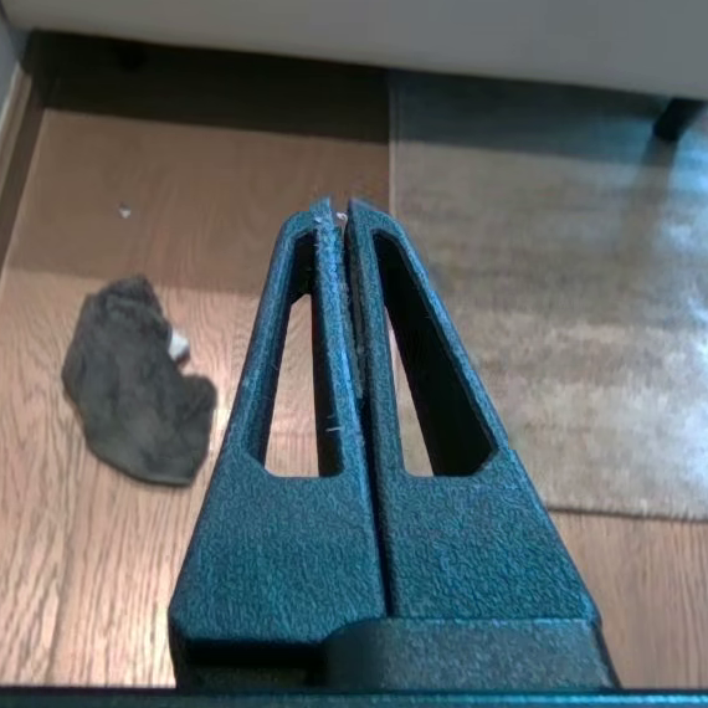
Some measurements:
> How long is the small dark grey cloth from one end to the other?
approx. 18.7 cm
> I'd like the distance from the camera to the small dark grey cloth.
approx. 72.5 cm
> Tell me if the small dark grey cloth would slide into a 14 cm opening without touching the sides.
yes
